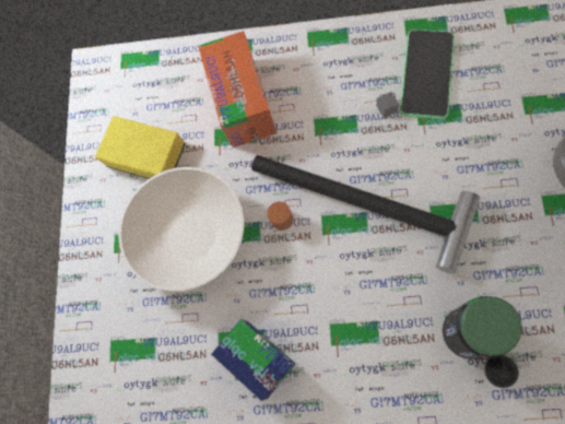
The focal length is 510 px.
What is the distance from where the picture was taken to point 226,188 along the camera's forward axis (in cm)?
70.1

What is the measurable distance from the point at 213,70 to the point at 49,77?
3.853ft

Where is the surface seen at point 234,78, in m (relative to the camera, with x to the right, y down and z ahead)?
(-0.066, -0.185, 0.715)

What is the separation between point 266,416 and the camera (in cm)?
64.8

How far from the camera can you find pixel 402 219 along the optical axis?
2.227ft

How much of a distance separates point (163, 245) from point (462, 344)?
1.389 feet

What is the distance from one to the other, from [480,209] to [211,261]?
1.243ft

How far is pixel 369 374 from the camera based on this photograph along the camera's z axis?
0.65 metres

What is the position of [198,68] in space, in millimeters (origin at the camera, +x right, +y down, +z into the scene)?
(-132, -226, 816)

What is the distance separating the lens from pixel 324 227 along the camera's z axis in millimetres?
711

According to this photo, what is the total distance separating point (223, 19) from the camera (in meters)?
1.65

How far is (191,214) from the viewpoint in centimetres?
74.0

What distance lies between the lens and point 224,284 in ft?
2.32

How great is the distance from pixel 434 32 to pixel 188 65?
38.4 cm
